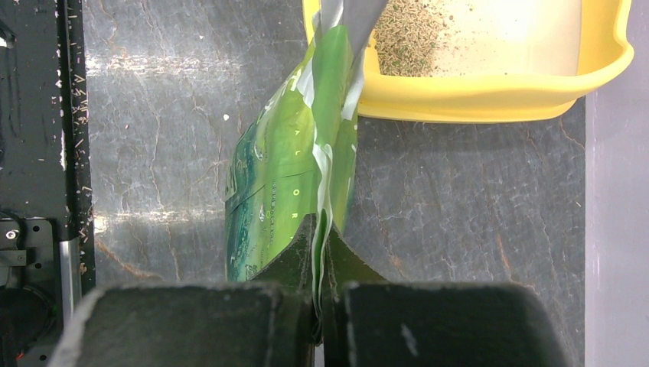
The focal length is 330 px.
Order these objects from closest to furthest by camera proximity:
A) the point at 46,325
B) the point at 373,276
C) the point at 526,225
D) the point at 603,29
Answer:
the point at 373,276 < the point at 46,325 < the point at 603,29 < the point at 526,225

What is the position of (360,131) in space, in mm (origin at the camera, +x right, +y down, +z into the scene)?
(50, -70, 439)

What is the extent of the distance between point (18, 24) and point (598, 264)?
2.774ft

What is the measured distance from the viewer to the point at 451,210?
1.553 ft

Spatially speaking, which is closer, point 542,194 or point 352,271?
point 352,271

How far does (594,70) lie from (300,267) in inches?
17.85

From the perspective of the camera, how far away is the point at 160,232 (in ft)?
1.271

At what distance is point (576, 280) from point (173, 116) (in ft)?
2.129

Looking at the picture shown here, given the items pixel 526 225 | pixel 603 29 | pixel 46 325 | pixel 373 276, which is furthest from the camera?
pixel 526 225

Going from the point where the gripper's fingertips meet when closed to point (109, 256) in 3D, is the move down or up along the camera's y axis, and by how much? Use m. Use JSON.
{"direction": "down", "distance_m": 0.066}

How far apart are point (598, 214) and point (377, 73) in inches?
17.94

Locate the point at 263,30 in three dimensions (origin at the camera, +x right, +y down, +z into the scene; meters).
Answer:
(-0.074, -0.192, 0.408)

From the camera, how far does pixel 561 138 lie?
51.4cm

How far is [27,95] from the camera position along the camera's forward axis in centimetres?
35.3

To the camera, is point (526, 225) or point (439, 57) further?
point (526, 225)

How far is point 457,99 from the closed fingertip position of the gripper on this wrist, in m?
0.263

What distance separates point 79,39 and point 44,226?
21.1 centimetres

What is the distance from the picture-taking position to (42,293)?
0.351 m

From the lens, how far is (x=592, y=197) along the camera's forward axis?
530 millimetres

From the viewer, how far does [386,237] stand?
0.452 meters

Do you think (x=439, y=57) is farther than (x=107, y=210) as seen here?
Yes

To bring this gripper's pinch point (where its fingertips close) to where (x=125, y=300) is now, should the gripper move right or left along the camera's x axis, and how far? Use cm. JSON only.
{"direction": "left", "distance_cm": 1.8}

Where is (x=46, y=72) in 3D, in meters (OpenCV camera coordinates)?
(-0.302, -0.122, 0.356)

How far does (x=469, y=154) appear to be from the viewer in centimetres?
47.8

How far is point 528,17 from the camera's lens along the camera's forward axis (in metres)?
0.482

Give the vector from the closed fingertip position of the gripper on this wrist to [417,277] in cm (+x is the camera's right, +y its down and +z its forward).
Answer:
(13.5, 11.4, 31.5)

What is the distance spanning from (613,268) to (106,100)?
746 millimetres
